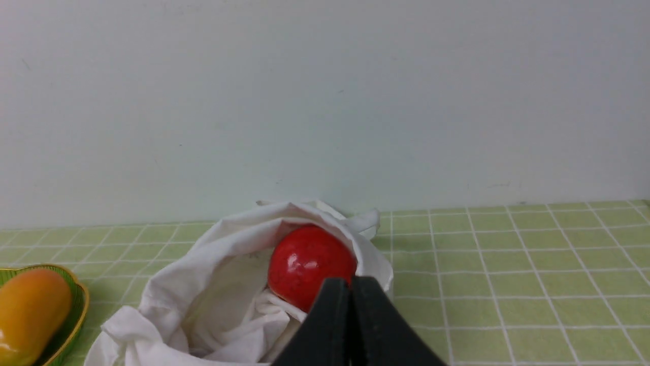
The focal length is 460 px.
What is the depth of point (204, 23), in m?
0.547
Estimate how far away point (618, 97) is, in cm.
53.5
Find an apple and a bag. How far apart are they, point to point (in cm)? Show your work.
Apple: at (304, 265), depth: about 40.8 cm
Bag: at (203, 295), depth: about 42.3 cm
Gap across the image: about 9.8 cm
Depth gap = 42.3 - 40.8 = 1.5 cm
Straight-line distance = sqrt(gap across the image^2 + depth gap^2) = sqrt(9.8^2 + 1.5^2) = 9.9 cm
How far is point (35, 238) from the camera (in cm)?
68.1
